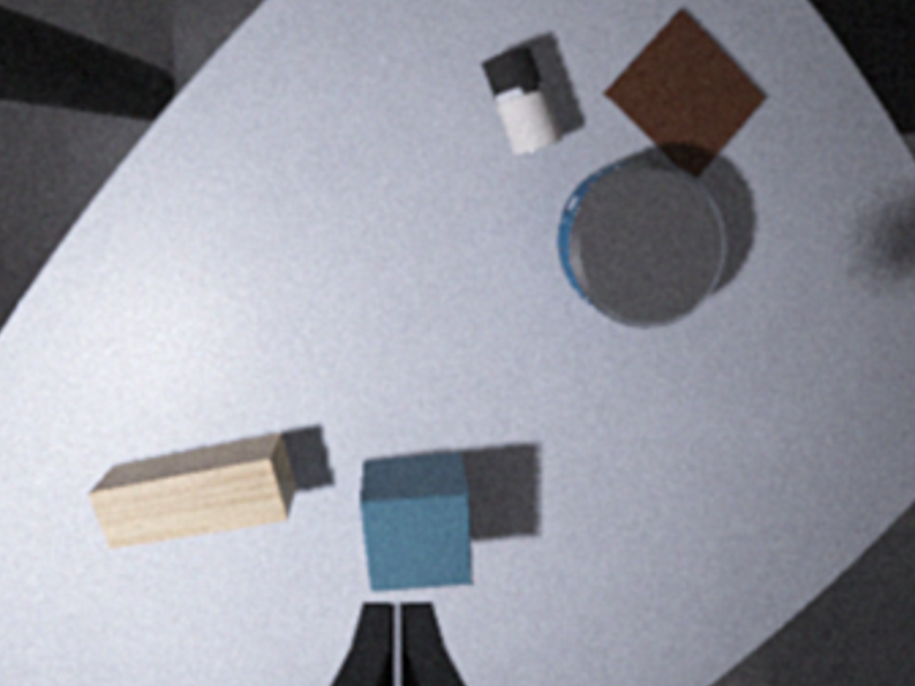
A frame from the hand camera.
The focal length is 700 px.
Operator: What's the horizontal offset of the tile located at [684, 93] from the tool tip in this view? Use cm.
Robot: 15.3 centimetres right, more or less.
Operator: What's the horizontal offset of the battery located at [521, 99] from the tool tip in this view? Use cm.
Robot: 5.9 centimetres right, more or less.
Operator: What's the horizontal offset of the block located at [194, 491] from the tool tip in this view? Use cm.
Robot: 10.7 centimetres left, more or less.
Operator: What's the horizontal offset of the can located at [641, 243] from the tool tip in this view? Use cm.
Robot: 12.0 centimetres right, more or less.
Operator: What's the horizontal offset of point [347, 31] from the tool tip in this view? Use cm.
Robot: 2.5 centimetres left, more or less.
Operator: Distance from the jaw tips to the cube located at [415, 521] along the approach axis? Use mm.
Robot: Approx. 174 millimetres.
